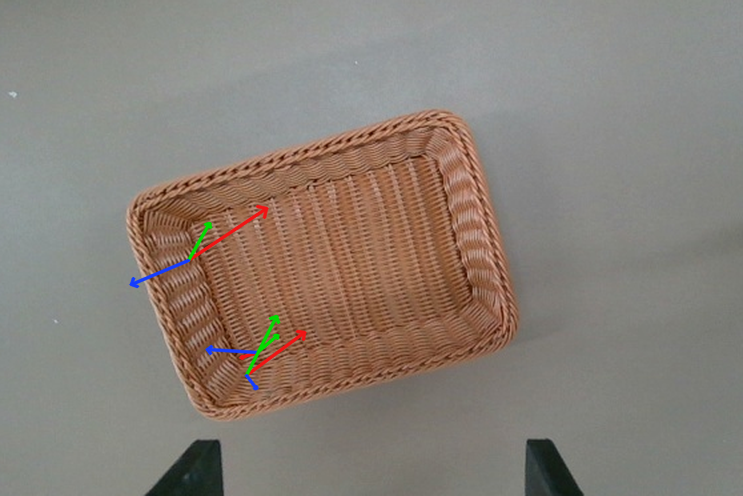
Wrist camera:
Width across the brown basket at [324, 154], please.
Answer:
23.9cm.
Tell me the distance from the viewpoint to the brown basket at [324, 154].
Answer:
48.3cm.
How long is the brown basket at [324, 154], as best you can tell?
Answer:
34.2cm.
